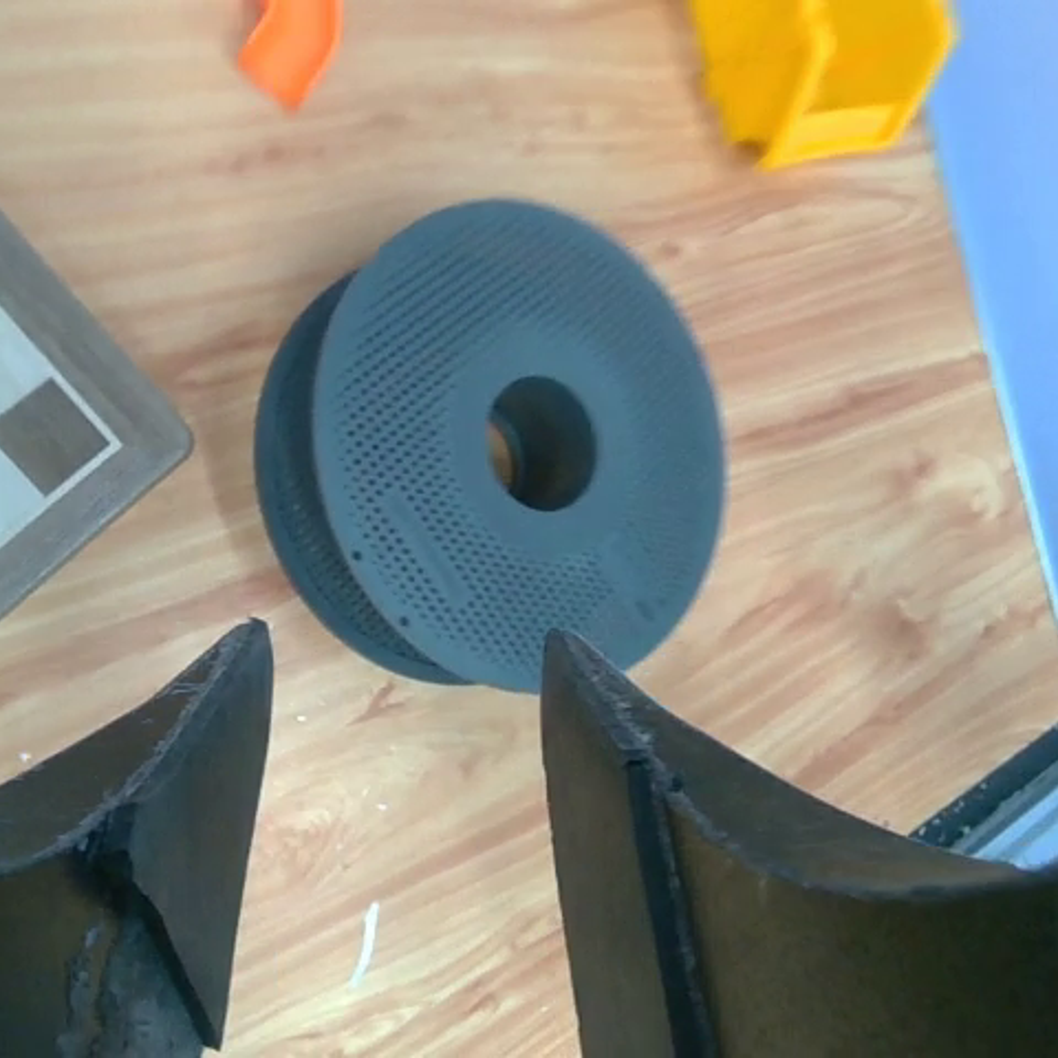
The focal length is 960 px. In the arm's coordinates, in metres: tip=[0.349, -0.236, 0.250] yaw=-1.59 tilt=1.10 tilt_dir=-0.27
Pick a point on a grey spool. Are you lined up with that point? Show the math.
Grey spool: pixel (503, 325)
Going straight down, the gripper lands at: (132, 665)
Error right in the picture ≈ 0.125 m
Error up in the picture ≈ 0.136 m
Picture right, in the arm's axes = (cos(yaw), sin(yaw)) = (cos(-1.59), sin(-1.59)) = (-0.019, -1.000)
Picture up, in the arm's axes = (-sin(yaw), cos(yaw)) = (1.000, -0.019)
Move = error right · picture right + error up · picture up = 0.125 · (-0.019, -1.000) + 0.136 · (1.000, -0.019) = (0.134, -0.128) m
New position = tip + move = (0.349, -0.236) + (0.134, -0.128) = (0.483, -0.364) m
Distance to move = √(0.134² + (-0.128)²) = 0.185 m
Lined up (within 0.02 m)? 0.185 ≥ 0.02, so no
